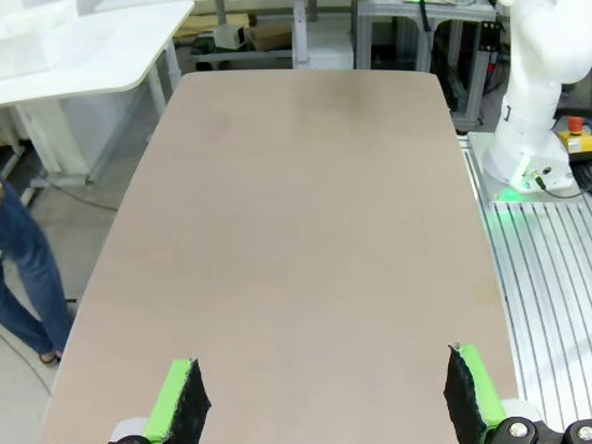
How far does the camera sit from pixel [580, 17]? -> 60.5 cm.
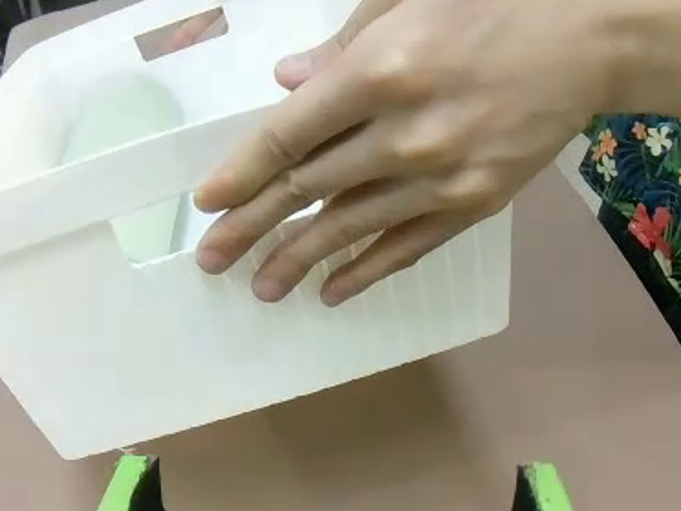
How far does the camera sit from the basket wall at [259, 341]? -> 30.3 cm.
